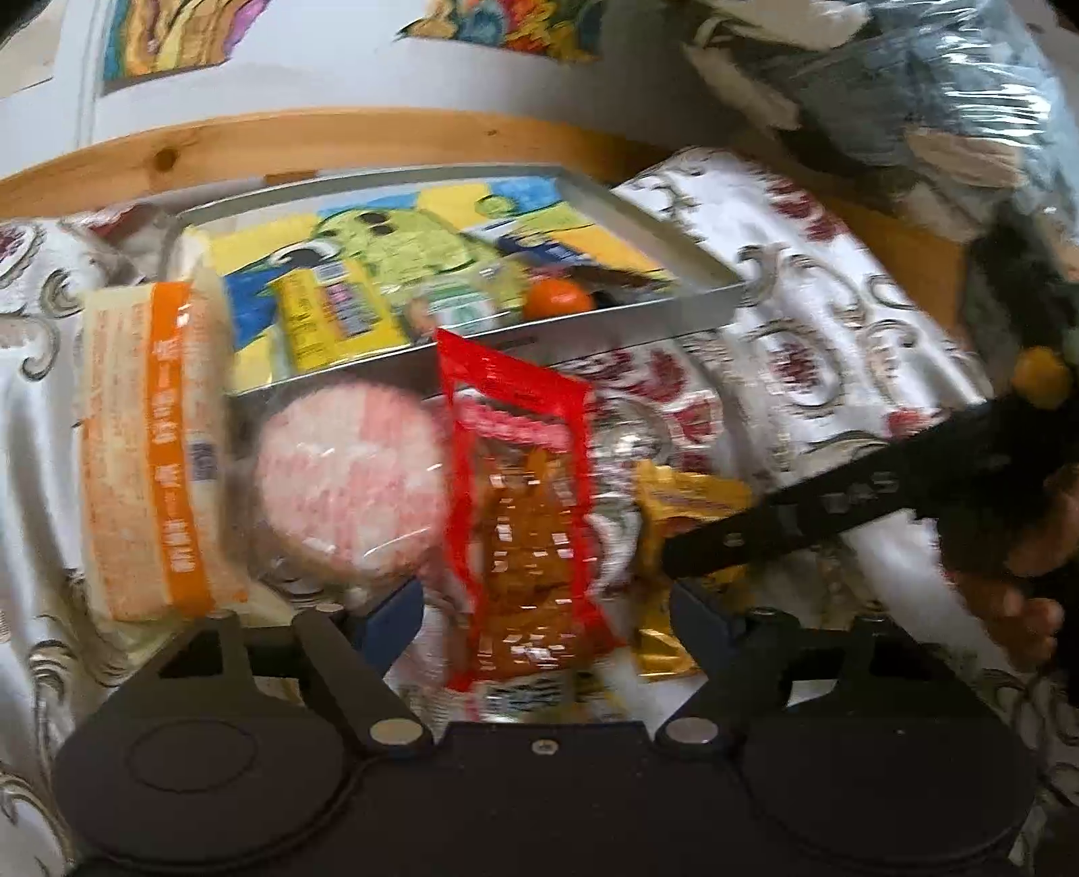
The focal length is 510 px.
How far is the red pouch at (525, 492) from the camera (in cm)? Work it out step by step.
Actual span ~ 11.4 cm
Edges: (520, 361), (533, 674)
Span in pixels = sqrt((533 - 520)**2 + (674 - 361)**2) = 313 px
Distance from the camera = focal length * actual span / span in pixels = 510 * 11.4 / 313 = 18.6 cm
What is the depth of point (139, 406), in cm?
10.8
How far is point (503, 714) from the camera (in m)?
0.14
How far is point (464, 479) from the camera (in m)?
0.17
